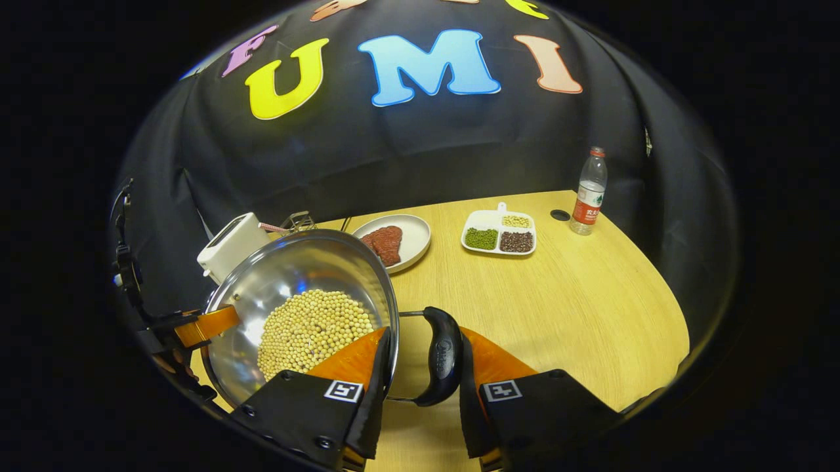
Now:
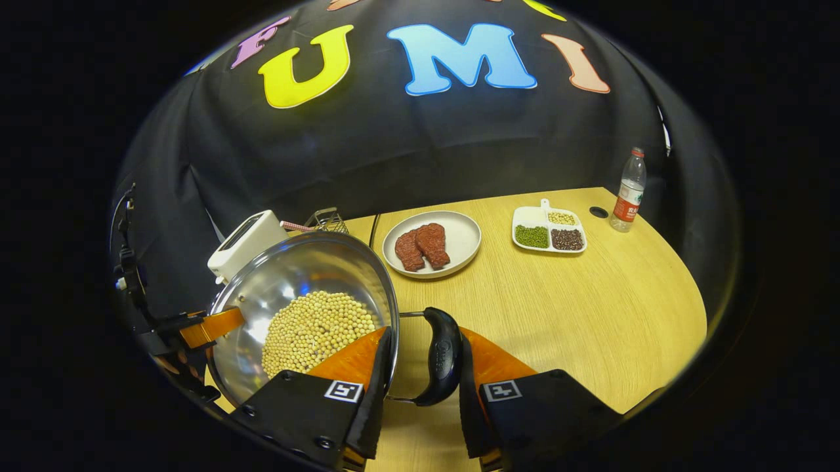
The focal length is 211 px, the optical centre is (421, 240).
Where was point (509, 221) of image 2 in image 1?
[463, 224]
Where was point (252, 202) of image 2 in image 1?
[238, 204]
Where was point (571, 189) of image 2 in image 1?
[536, 193]
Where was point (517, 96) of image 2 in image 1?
[479, 102]
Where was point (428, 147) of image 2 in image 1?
[392, 155]
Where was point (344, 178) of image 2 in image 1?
[318, 184]
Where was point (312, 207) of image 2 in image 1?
[288, 210]
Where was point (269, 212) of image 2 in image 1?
[251, 214]
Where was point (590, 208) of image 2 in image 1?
[552, 211]
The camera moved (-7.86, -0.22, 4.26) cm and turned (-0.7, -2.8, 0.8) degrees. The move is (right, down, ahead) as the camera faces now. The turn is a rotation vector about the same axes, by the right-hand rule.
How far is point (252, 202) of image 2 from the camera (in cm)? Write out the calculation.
In image 1: (238, 204)
Lens distortion: too large to triangulate
Depth ≈ 59.8 cm
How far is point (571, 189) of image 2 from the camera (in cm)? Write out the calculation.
In image 1: (536, 193)
Lens distortion: too large to triangulate
Depth ≈ 52.7 cm
